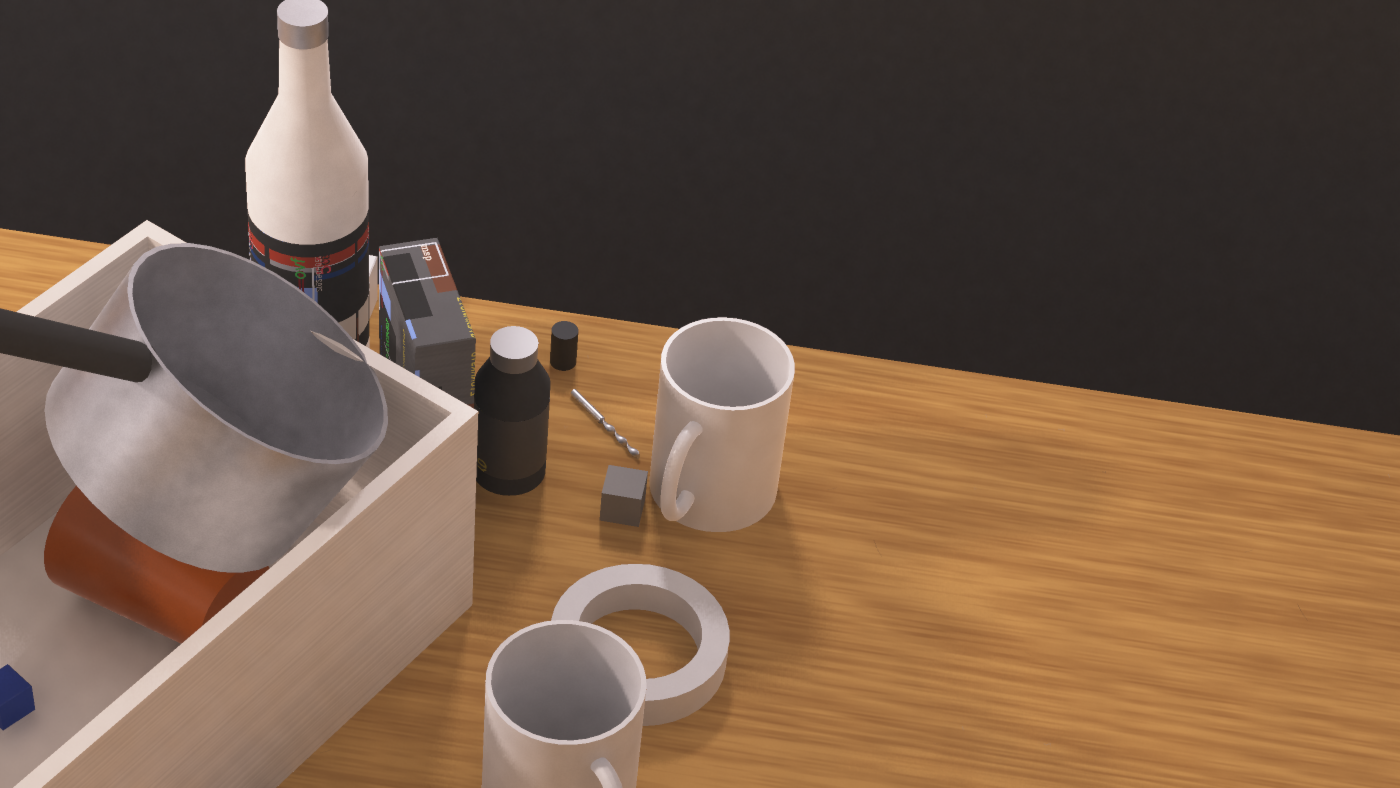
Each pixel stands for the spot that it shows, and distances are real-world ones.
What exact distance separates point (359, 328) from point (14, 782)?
378 mm

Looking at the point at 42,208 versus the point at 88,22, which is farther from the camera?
the point at 42,208

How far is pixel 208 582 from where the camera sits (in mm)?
1546

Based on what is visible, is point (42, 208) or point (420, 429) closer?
point (420, 429)

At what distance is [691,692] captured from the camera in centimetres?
158.9

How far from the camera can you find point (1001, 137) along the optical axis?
2009mm

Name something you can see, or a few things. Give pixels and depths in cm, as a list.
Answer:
- bottle (311, 179): 162.7 cm
- pot (234, 371): 159.2 cm

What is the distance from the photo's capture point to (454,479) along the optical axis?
155.1cm

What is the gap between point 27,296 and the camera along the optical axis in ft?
5.972

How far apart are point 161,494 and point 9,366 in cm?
18.0

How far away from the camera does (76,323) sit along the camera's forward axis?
5.251 ft

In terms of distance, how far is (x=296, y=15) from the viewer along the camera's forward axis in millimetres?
1575

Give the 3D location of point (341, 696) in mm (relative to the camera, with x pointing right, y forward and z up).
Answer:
(-210, 1558, -178)

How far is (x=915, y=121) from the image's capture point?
2.009 metres

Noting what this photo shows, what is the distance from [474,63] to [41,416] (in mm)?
540

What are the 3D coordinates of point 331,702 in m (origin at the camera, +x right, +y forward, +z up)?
(-0.215, 1.551, -0.180)

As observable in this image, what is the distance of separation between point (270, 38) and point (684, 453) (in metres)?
0.596

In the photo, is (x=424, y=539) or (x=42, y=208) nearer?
(x=424, y=539)
